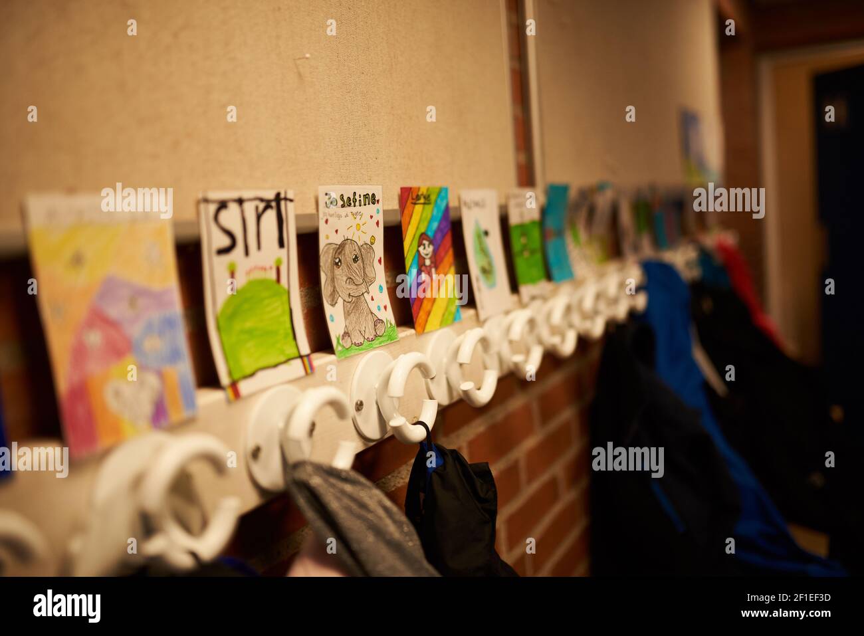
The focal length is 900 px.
- Length of the straight line joining the paper name card seen at (111,319) and the white plastic coat hook seen at (160,507) in m? Tell me briefly.
- Straight line: 0.121 meters.
- Could you tell me the width of the white plastic coat hook seen at (160,507) in m? Tell me briefly.
- 0.060 meters or so.
- Width across the paper name card seen at (111,319), please. Measure in m. Tell me briefly.
- About 0.085 meters, judging by the image.
- Need the paper name card seen at (111,319)'s length. Measure in m. Tell me briefly.
- Somewhere around 0.151 meters.
- How long is the rainbow drawing seen at (429,256), measured along its longest visible side in m? Tell me briefly.
- 0.131 meters or so.
